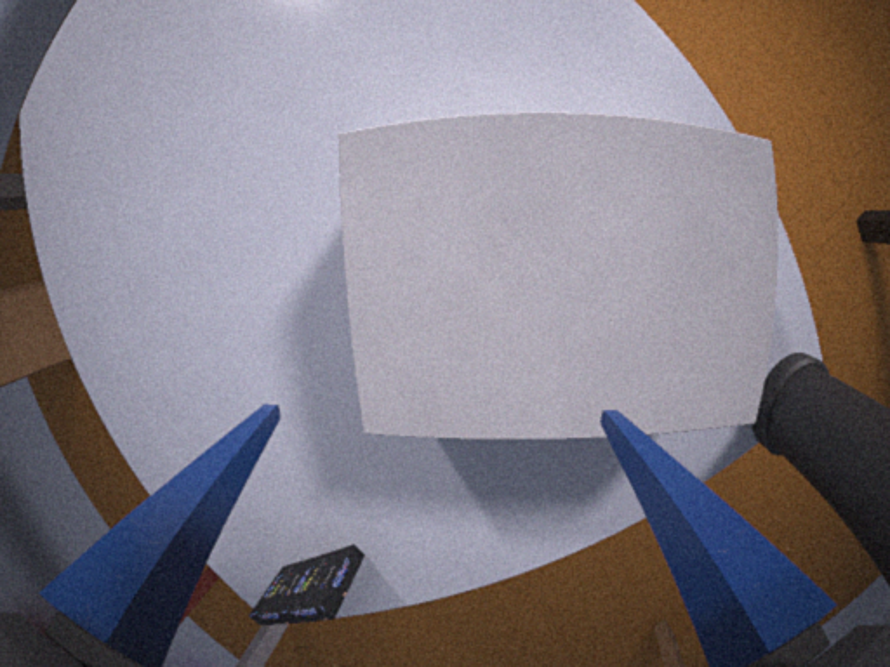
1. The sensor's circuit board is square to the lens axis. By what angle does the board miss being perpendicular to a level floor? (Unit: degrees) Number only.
74
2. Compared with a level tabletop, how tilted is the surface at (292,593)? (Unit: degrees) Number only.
90
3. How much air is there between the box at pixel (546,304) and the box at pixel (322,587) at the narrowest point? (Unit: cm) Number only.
19.0
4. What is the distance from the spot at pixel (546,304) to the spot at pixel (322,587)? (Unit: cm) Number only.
30.7
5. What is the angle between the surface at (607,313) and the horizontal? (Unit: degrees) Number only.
0
